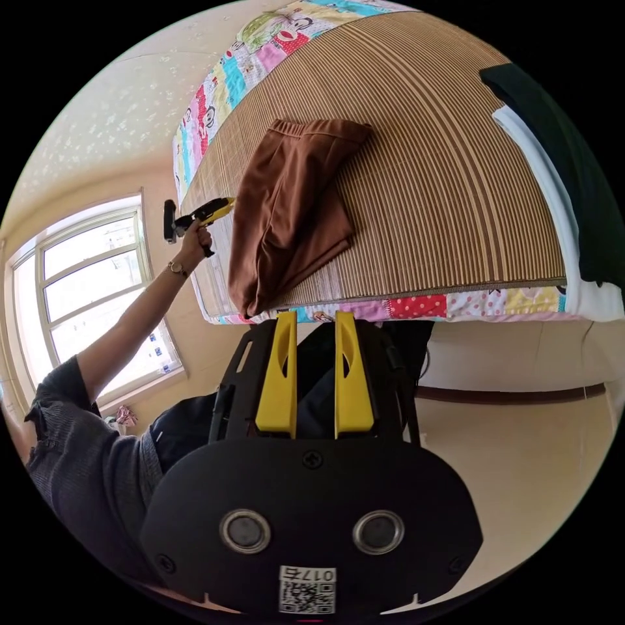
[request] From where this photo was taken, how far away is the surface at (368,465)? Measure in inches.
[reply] Maybe 1.7 in.
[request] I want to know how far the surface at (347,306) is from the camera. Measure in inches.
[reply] Around 16.6 in.
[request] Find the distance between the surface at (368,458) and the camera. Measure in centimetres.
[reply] I'd say 4.4 cm.
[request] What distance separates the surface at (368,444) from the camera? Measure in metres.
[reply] Estimated at 0.048 m.
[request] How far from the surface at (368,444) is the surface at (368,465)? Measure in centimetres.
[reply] It comes to 0.7 cm.
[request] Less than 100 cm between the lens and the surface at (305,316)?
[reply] yep
